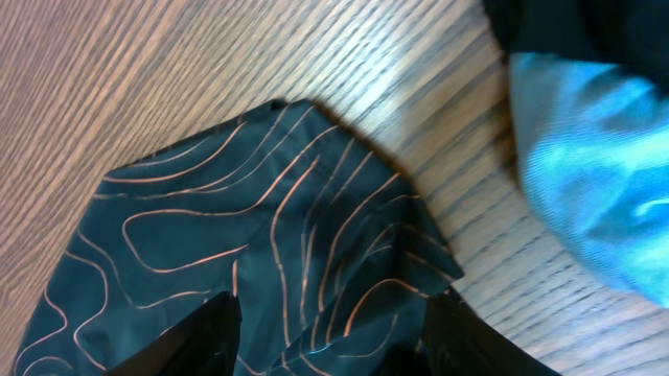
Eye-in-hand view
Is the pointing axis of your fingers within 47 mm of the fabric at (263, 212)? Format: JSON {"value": true}
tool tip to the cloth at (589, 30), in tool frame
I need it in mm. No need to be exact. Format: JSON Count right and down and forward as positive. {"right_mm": 70, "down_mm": -72, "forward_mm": 29}
